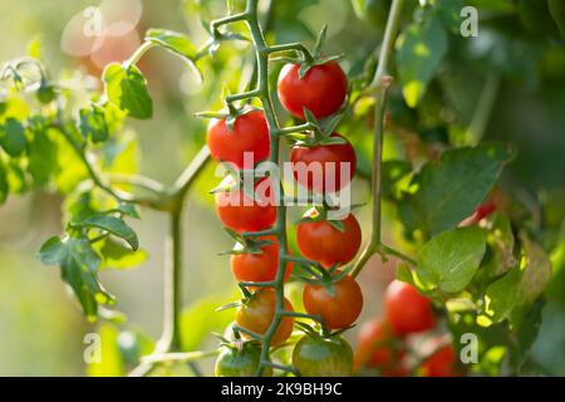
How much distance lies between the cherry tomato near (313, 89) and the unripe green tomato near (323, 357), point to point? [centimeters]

10.4 centimeters.

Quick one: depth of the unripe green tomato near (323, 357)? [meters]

0.509 meters.

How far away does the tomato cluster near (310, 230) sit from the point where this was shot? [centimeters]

51.8 centimeters.

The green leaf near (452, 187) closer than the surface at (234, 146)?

No.

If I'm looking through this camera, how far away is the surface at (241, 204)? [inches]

20.4 inches.

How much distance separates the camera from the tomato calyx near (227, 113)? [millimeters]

517 millimeters.

